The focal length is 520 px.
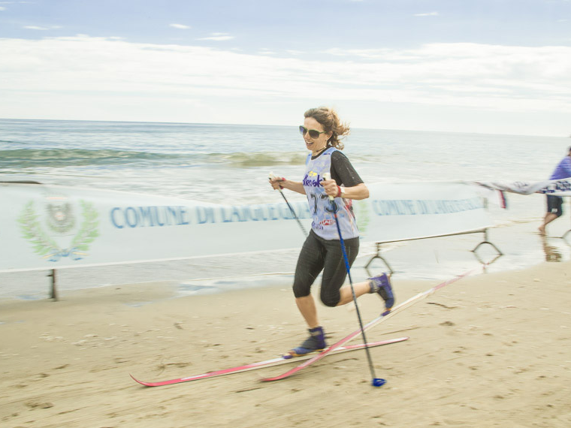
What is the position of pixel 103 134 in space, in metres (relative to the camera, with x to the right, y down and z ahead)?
(-20.54, -9.04, 59.55)

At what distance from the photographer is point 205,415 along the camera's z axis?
3265 millimetres

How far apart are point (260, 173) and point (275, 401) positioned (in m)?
21.5

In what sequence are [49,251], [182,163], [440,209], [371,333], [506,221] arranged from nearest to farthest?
[371,333]
[49,251]
[440,209]
[506,221]
[182,163]

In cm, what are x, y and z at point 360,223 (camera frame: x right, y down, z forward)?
(109, 14, 751)

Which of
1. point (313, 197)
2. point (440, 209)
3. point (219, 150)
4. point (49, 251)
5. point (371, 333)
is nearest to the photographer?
point (313, 197)

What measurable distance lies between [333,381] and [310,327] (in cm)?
61

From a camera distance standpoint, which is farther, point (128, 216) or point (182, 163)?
point (182, 163)

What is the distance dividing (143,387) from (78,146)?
3687 centimetres

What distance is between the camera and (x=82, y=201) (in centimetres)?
604

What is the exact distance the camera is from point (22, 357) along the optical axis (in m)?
4.38

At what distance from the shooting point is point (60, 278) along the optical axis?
22.5ft

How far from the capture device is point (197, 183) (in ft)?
64.4

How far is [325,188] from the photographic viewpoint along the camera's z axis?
11.4ft

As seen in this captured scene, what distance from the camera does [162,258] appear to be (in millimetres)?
6257

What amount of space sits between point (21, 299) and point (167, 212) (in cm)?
187

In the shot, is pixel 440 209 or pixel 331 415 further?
pixel 440 209

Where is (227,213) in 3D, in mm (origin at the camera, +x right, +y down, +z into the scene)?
(-739, -5, 6659)

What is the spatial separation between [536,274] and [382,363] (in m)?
3.92

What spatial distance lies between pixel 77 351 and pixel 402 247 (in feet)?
19.1

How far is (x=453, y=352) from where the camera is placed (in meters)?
4.22

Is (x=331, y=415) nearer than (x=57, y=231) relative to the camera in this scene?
Yes

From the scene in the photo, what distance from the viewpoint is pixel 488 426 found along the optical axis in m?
3.00
